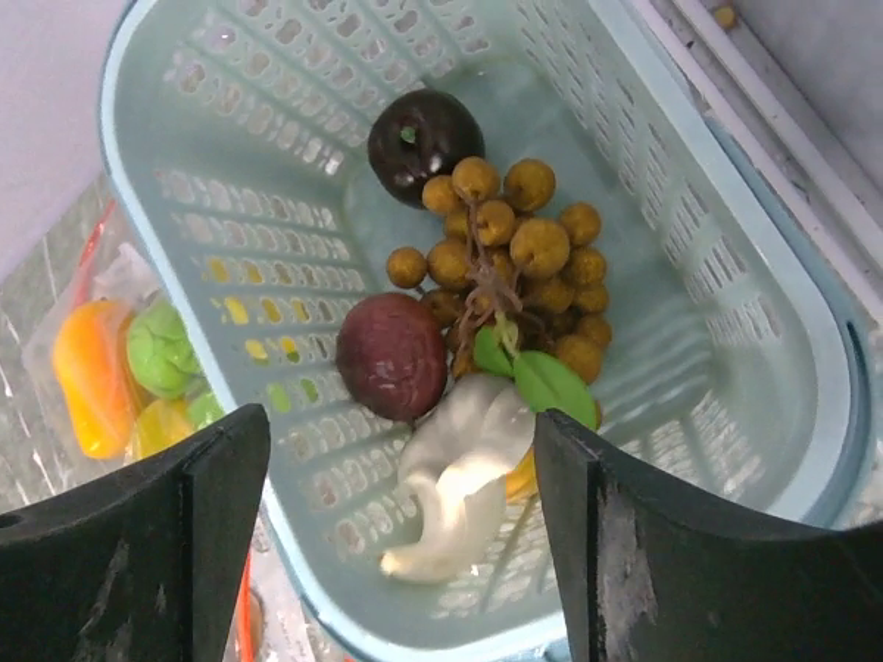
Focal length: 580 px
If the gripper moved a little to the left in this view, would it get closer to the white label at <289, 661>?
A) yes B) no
A
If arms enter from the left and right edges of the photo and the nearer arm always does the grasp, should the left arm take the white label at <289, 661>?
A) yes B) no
A
